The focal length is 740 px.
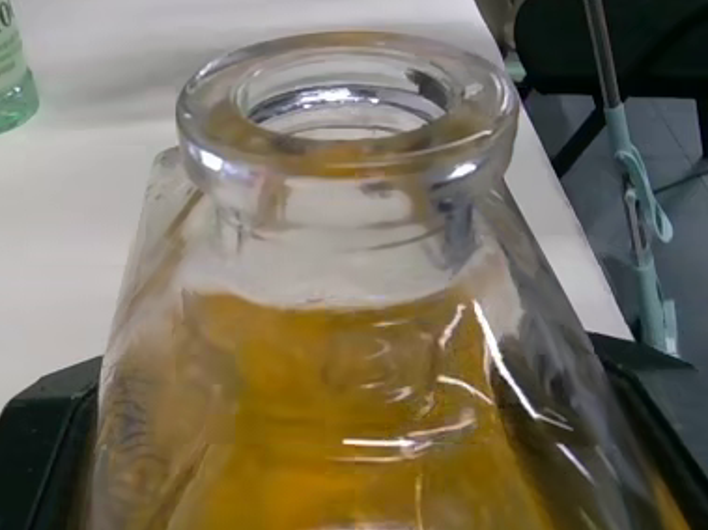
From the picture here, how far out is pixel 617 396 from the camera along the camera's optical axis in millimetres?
76

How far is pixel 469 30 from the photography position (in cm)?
45.9

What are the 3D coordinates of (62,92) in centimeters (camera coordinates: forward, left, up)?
(40.3, 16.4, 9.8)

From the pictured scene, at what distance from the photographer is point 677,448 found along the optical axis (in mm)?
70

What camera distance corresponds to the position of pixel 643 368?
3.08 inches

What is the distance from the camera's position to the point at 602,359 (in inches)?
3.14

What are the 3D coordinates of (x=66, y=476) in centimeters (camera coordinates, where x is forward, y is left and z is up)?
(6.3, 2.6, -1.9)

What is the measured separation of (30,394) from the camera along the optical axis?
7.1 cm

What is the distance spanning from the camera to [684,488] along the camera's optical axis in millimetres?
67

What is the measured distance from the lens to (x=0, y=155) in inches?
13.62

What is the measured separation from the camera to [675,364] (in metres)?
0.079

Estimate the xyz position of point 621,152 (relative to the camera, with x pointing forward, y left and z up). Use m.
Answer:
(1.091, -0.369, 0.157)
